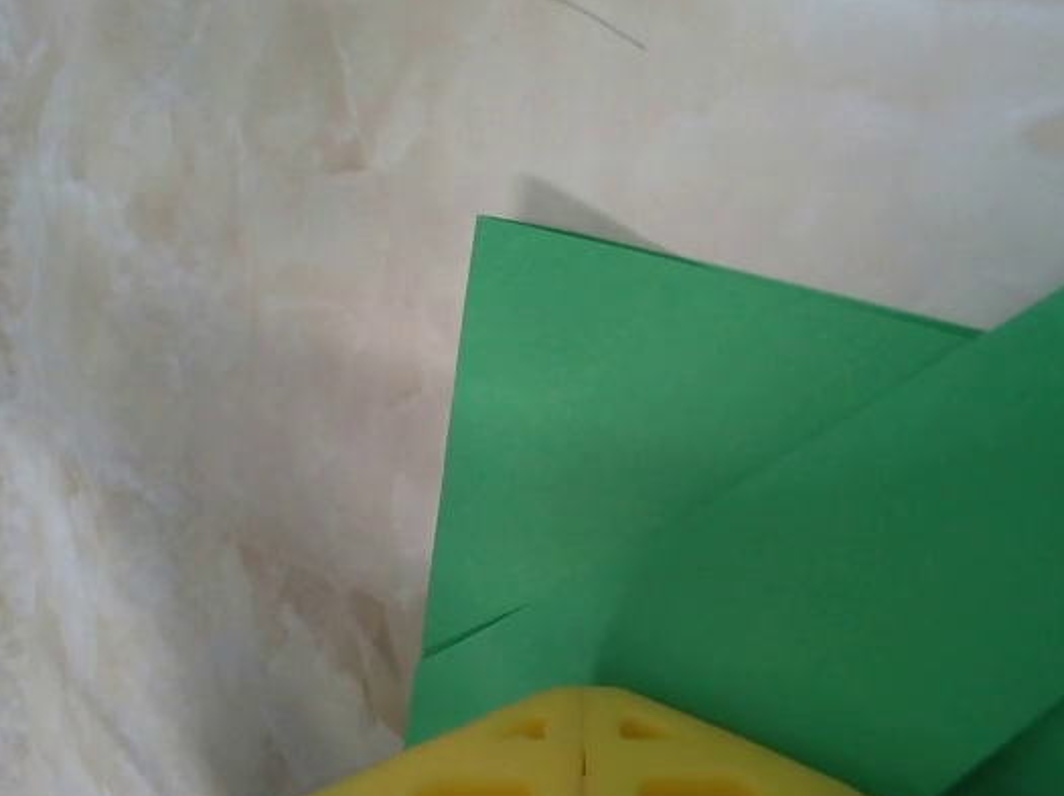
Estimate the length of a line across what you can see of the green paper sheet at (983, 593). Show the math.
Real size: about 2.7 cm
Opposite edges: (867, 405), (1052, 705)
Size in pixels = sqrt((1052 - 867)^2 + (705 - 405)^2) = 352 px
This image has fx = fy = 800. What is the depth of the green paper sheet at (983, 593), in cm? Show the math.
Distance from the camera = focal length * real size / size in pixels = 800 * 2.7 / 352 = 6.1 cm
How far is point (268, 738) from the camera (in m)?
0.149
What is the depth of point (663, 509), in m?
0.084
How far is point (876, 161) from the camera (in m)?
0.071
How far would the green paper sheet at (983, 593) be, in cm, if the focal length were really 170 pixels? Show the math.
Distance from the camera = focal length * real size / size in pixels = 170 * 2.7 / 352 = 1.3 cm
